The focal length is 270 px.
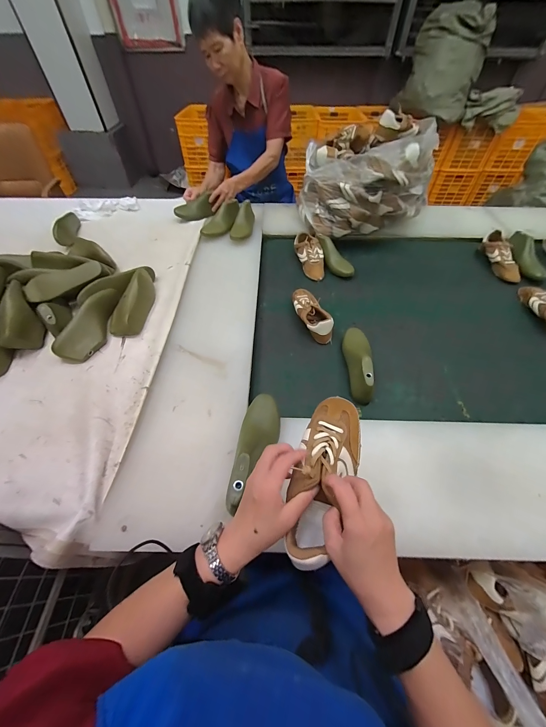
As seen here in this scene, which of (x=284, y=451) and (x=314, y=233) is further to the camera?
(x=314, y=233)

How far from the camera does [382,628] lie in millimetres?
255

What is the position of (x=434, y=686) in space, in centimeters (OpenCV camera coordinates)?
(14.7, 29.4, 24.4)

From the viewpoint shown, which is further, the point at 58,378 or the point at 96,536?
the point at 58,378

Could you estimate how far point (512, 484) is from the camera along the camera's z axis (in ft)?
1.658

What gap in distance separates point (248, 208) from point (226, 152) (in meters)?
0.481

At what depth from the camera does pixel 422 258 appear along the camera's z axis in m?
1.067

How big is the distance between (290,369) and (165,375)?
12.66 inches

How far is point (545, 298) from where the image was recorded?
84.2 centimetres

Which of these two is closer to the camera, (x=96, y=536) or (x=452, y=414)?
(x=96, y=536)

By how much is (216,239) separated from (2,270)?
2.170 ft

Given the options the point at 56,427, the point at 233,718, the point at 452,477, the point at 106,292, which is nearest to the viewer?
the point at 233,718

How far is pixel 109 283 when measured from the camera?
0.764m

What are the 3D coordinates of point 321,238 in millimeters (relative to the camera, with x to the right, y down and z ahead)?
(184, -472, 1008)

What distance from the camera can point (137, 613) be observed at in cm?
28.7

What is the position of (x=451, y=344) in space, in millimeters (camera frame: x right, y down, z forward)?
(509, -55, 761)

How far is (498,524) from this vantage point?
470mm

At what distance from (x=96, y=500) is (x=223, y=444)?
240 millimetres

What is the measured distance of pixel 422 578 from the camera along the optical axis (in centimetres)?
54.1

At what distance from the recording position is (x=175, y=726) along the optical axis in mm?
165

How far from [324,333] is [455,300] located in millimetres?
491

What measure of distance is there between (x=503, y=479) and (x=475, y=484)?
55 millimetres

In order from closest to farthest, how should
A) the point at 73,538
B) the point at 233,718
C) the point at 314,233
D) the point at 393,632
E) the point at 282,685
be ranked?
the point at 233,718, the point at 282,685, the point at 393,632, the point at 73,538, the point at 314,233
